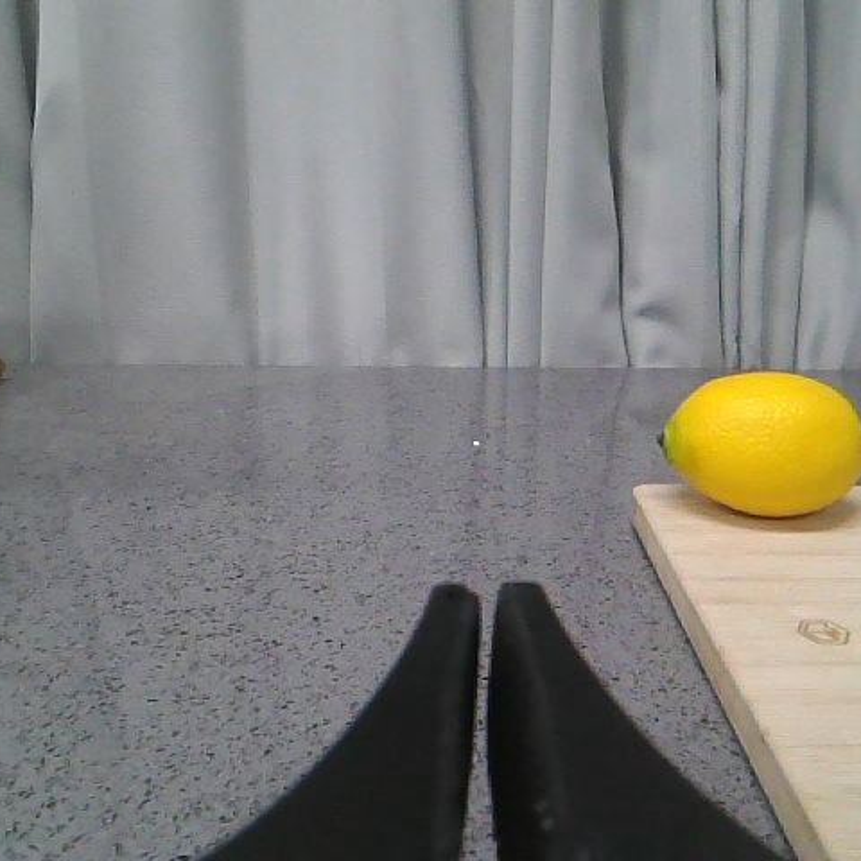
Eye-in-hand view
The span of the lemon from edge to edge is 2.9 in.
